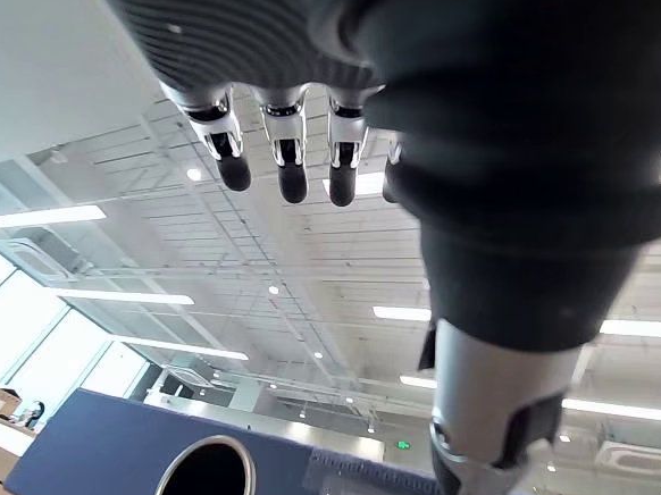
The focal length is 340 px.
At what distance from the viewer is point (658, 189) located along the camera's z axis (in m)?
0.042

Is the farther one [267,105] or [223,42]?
[267,105]

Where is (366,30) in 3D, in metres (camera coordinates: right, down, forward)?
(0.005, -0.028, 0.046)

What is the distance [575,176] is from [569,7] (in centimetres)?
1.7

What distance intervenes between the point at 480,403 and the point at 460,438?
0.015 meters

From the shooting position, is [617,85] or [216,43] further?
[216,43]

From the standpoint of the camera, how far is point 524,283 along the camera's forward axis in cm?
4.8

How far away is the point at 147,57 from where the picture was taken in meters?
0.062

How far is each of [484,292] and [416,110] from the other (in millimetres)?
28

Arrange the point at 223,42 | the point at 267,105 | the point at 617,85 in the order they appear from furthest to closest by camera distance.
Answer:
the point at 267,105
the point at 223,42
the point at 617,85

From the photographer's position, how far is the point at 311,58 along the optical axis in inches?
2.51

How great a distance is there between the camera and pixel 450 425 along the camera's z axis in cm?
7.1

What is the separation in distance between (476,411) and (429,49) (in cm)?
6.1

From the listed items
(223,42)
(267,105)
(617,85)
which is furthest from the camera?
(267,105)

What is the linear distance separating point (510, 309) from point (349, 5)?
0.047 m

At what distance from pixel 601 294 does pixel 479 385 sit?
2.4 cm

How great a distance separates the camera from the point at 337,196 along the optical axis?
0.659ft

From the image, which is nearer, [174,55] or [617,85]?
[617,85]

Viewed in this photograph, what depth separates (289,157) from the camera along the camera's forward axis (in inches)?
7.42

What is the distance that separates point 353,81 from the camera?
0.078m

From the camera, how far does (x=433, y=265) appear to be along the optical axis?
57 millimetres

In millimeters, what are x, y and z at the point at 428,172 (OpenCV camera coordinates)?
(14, -11, 49)

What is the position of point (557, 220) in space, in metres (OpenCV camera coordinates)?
(0.028, -0.003, 0.042)
